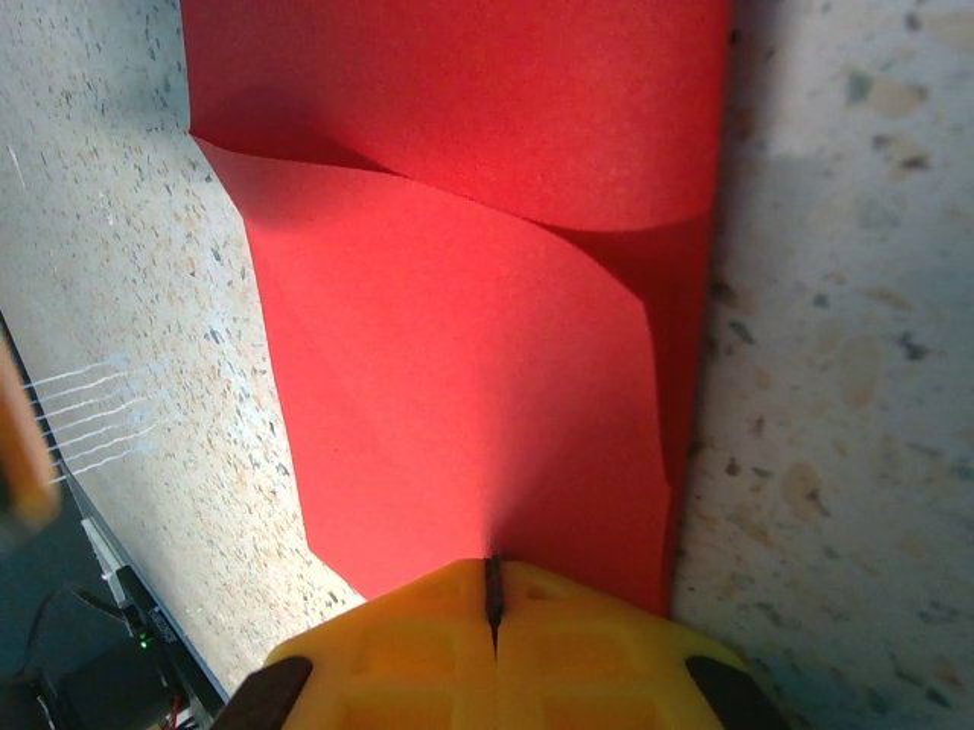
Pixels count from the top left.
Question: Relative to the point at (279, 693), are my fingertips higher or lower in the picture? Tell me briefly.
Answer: In the picture, the fingertips appear higher than the point at (279, 693).

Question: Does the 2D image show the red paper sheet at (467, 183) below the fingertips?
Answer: No.

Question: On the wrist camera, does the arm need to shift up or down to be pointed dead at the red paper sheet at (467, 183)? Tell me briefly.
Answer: The gripper should go up.

